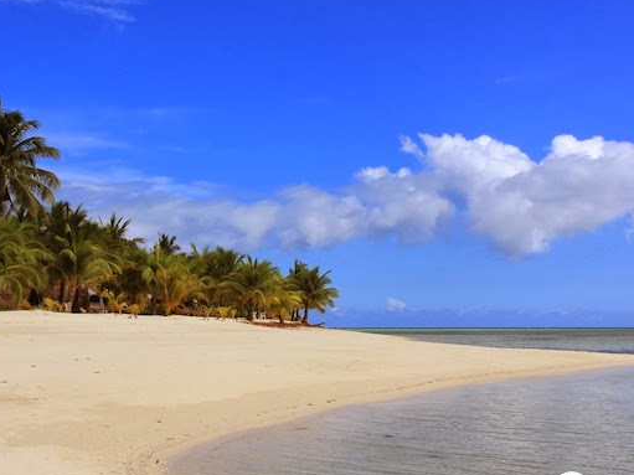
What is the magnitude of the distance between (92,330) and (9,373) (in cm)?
898

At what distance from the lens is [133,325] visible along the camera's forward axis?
23724mm

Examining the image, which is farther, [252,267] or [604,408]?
[252,267]

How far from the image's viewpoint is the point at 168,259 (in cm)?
3994

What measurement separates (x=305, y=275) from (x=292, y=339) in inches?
1235

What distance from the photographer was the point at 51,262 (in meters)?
35.4

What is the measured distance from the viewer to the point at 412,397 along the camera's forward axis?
14.9m

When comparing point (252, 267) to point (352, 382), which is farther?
point (252, 267)

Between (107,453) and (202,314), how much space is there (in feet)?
127

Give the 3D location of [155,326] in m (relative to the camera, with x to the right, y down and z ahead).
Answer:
(-5.41, 3.00, 23.96)

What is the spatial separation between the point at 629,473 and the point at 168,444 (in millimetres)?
5139

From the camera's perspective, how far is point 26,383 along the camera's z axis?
1099 cm

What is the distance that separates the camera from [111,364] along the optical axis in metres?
14.0

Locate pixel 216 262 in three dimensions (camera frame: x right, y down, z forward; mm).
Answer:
(-6754, 1671, 48224)

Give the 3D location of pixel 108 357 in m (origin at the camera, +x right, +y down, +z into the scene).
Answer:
(-4.35, 2.51, 14.82)

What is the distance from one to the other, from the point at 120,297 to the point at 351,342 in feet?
58.4

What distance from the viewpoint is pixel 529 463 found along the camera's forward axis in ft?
27.6

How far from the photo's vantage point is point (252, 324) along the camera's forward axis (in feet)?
117

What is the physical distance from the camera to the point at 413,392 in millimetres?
15740

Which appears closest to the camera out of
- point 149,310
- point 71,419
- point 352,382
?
point 71,419

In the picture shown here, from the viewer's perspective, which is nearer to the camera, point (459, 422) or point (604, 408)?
point (459, 422)

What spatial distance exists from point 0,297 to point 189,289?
393 inches

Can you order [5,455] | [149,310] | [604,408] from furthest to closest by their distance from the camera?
[149,310]
[604,408]
[5,455]
